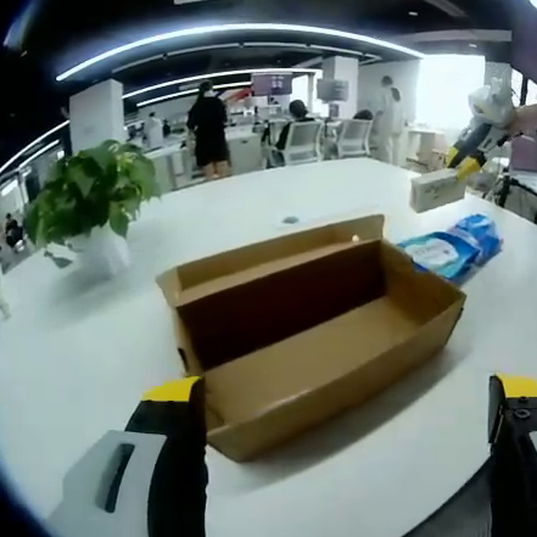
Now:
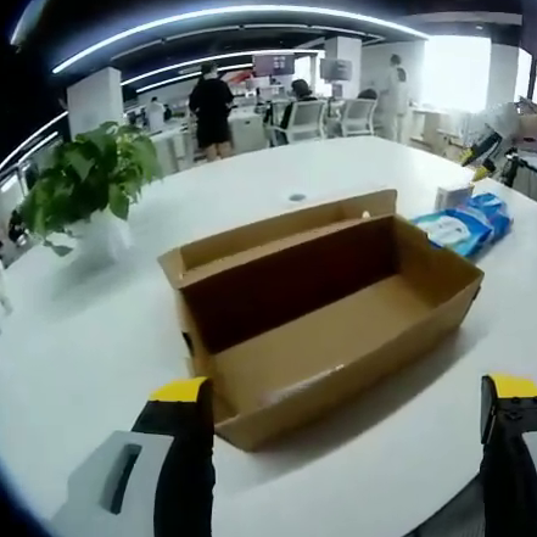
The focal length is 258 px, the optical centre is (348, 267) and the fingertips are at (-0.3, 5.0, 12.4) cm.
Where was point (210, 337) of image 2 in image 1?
[204, 354]
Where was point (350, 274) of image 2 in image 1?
[338, 296]
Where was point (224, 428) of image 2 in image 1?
[217, 436]
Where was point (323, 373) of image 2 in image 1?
[312, 389]
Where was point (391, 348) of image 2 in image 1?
[375, 366]
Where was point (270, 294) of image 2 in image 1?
[262, 314]
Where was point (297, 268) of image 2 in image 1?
[288, 290]
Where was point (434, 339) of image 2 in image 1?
[419, 357]
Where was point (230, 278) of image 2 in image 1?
[225, 298]
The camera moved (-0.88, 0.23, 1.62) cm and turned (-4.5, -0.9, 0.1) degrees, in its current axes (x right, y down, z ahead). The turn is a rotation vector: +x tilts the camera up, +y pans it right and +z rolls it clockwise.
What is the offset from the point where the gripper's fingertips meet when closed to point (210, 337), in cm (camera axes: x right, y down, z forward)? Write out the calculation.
Match in image 1: (204, 354)
Lens distortion: too large to triangulate
Depth ≈ 26.5 cm
Right of the camera ≈ -16.3 cm
Down from the camera ≈ 8.4 cm
From the fingertips = (right, down, depth) - fingertips = (-16.3, 8.4, 26.5) - (-0.3, 5.0, 12.4) = (-16.0, 3.4, 14.1) cm
Would closing now pinch that exact spot? no
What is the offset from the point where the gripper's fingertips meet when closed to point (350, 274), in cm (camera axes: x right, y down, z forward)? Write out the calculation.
Match in image 1: (338, 296)
Lens distortion: small
Corrected for the turn = (338, 296) rotated by (4.5, 0.9, -0.1) degrees = (342, 276)
Disparity in x = 342 - 350 = -8 px, too small to triangulate
Depth ≈ 34.8 cm
Right of the camera = (x - centre x) * depth / focal length = (350 - 348) * 34.8 / 258 = 0.3 cm
Down from the camera = (y - centre y) * depth / focal length = (274 - 267) * 34.8 / 258 = 0.9 cm
From the fingertips = (right, down, depth) - fingertips = (0.3, 0.9, 34.8) - (-0.3, 5.0, 12.4) = (0.6, -4.1, 22.4) cm
Would closing now pinch that exact spot? no
